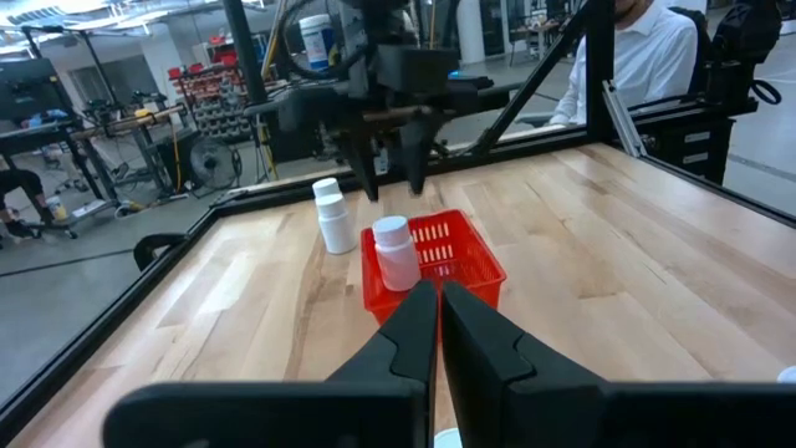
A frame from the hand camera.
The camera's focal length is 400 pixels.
(1) Vector, fingertips to the white-capped bottle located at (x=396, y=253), camera axes x right, y down, z forward, cm.
Solution: (-1.5, 0.6, 28.9)
